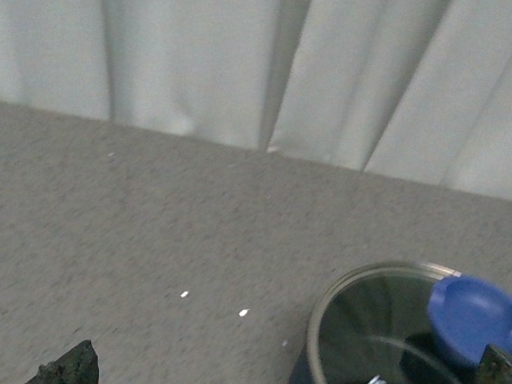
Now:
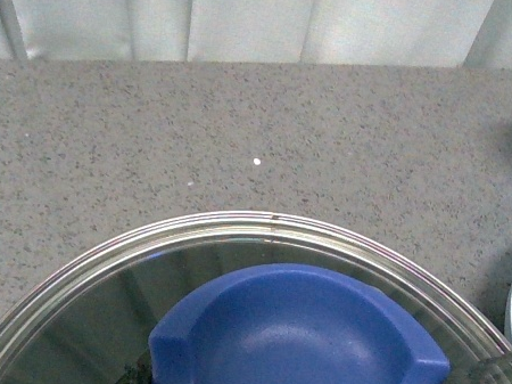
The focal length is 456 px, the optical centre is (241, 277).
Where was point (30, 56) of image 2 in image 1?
[269, 151]
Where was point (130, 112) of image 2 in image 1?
[328, 196]
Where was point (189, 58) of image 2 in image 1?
[366, 169]
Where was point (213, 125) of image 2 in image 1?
[380, 215]
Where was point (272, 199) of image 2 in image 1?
hidden
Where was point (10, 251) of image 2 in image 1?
[262, 260]
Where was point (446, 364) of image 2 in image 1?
moved
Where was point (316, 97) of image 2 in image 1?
[448, 210]
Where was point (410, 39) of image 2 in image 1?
out of view
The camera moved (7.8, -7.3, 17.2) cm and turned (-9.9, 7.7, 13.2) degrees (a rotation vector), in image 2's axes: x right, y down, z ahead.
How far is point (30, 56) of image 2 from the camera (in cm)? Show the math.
Match in image 1: (269, 151)
Lens distortion: small
Corrected for the turn = (269, 151) rotated by (9.9, -7.7, -13.2) degrees = (167, 65)
Parallax in x = 167 − 30 = 137 px
Pixels from centre = 167 − 241 = -74 px
Depth = (focal length × move right − pixels from centre × move ahead) / parallax = (456 × 7.8 − (-74) × 17.2) / 137 = (3556.8 − (-1272.8)) / 137 = 4829.6 / 137 = 35.3 cm
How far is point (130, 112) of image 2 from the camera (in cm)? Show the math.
Match in image 1: (328, 196)
Lens distortion: small
Corrected for the turn = (328, 196) rotated by (9.9, -7.7, -13.2) degrees = (238, 102)
Parallax in x = 238 − 130 = 108 px
Pixels from centre = 238 − 241 = -3 px
Depth = (focal length × move right − pixels from centre × move ahead) / parallax = (456 × 7.8 − (-3) × 17.2) / 108 = (3556.8 − (-51.6)) / 108 = 3608.4 / 108 = 33.4 cm
